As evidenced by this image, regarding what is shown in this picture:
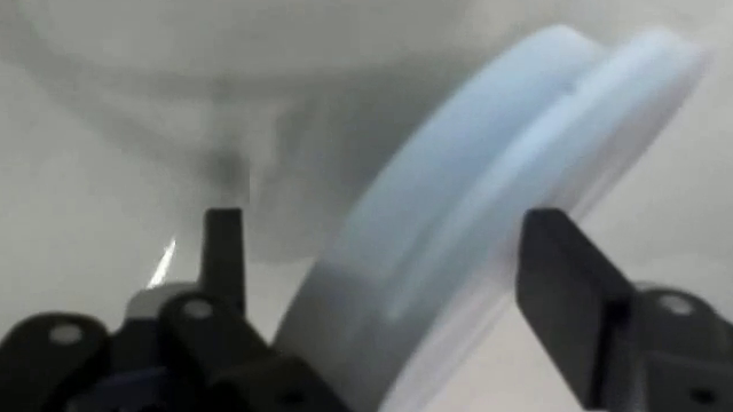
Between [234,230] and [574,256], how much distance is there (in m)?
0.06

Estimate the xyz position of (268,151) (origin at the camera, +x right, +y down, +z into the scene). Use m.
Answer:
(-0.020, -0.011, 0.168)

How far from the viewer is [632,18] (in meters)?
0.16

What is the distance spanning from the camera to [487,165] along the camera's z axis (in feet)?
0.45

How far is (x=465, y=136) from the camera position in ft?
0.46

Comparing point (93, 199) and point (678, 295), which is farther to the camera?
point (93, 199)

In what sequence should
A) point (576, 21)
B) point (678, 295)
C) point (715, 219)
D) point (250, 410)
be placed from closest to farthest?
point (250, 410), point (678, 295), point (576, 21), point (715, 219)

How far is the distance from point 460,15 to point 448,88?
0.01 metres

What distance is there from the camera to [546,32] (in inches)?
5.97

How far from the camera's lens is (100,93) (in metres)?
0.16

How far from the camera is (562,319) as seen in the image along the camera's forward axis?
155 millimetres

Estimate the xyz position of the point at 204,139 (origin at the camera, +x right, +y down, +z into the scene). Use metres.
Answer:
(-0.032, -0.013, 0.165)

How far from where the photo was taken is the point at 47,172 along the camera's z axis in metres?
0.17

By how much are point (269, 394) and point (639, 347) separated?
0.05m

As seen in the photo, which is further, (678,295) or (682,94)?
(682,94)

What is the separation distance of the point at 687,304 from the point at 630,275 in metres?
0.06

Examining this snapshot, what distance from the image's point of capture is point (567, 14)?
160mm

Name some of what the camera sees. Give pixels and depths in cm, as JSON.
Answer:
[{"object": "styrofoam cup lid", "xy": [450, 219], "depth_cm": 13.7}]
